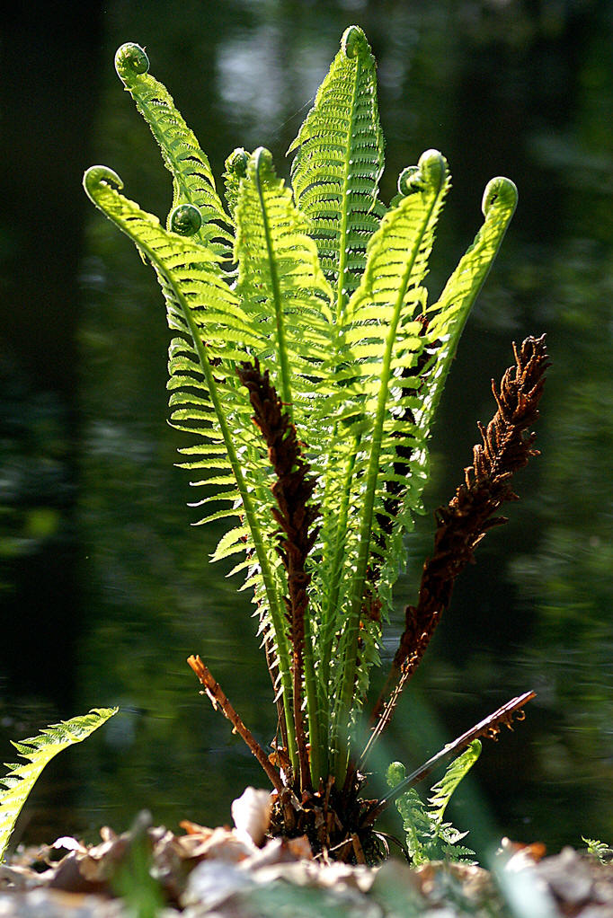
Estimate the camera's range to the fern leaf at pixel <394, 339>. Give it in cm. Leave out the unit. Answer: 107.5
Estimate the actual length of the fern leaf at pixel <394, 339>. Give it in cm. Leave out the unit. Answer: 49.0
